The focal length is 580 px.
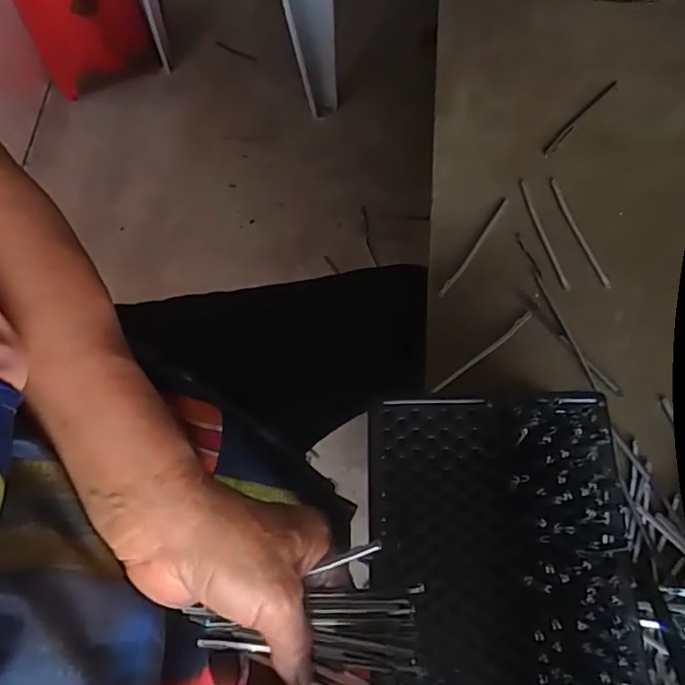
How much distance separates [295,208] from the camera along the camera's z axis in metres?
1.104

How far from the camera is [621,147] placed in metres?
0.526

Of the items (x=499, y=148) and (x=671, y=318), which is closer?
(x=671, y=318)

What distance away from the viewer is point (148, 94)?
1.164 meters

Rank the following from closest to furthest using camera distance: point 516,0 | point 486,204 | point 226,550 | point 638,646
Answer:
point 226,550 < point 638,646 < point 486,204 < point 516,0

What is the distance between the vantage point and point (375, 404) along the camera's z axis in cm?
36.7

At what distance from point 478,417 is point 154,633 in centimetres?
21.4

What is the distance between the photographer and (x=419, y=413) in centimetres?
36.1

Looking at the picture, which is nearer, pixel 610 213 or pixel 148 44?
pixel 610 213

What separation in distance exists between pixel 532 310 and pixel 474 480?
0.590ft

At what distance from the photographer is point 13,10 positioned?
101.3 centimetres

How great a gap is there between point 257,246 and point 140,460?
2.898 feet

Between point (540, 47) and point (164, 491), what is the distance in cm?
53.2

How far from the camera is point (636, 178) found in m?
0.511

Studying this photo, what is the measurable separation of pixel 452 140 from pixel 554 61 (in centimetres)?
13.3

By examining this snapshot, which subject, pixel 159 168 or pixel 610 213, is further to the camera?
pixel 159 168

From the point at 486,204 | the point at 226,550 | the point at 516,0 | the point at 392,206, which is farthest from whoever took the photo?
the point at 392,206

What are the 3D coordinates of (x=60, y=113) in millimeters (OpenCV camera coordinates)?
(-563, -456, 1155)

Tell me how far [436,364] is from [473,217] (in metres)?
0.140

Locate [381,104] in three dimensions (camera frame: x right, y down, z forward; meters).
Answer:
(0.076, -0.466, 1.134)

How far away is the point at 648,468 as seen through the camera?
42.1 centimetres

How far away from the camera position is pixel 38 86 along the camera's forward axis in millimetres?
1122

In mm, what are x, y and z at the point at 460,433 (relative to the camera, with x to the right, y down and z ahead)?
(73, 56, 356)
